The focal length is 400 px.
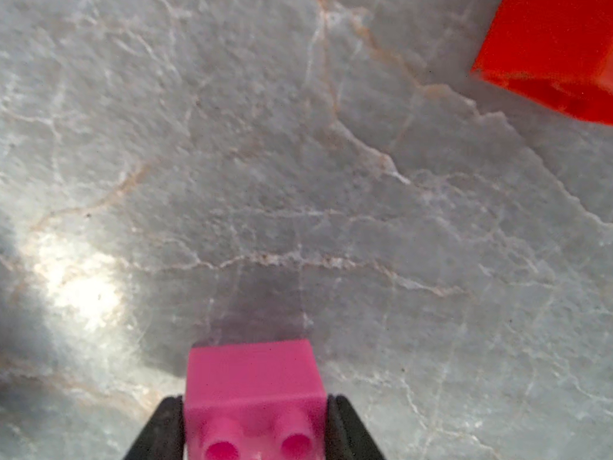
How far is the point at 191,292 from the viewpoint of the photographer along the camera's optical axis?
0.096m

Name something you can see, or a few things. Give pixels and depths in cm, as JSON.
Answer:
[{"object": "pink square studded plastic brick", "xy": [255, 435], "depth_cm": 9.3}]

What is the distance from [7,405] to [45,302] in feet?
0.100

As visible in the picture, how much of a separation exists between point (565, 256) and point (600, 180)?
0.020m

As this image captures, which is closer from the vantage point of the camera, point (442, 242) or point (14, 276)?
point (14, 276)

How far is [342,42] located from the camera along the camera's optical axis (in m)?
0.083

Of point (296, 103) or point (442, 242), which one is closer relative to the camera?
point (296, 103)

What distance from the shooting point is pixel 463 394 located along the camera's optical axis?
0.127 meters

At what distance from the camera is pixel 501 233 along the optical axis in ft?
0.360

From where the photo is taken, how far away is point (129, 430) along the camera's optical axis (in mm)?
106

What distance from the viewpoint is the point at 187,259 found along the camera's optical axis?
92 millimetres

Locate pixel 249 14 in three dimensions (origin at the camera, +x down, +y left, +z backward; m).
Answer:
(-0.041, 0.012, -0.077)

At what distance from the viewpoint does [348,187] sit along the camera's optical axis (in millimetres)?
95

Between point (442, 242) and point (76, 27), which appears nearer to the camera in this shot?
point (76, 27)

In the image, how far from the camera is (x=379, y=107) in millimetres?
90

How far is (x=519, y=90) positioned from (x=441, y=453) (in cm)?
10.1

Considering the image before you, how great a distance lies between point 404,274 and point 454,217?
18mm

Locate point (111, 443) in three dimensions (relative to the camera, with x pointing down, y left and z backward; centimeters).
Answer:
(5.4, 5.4, -10.7)
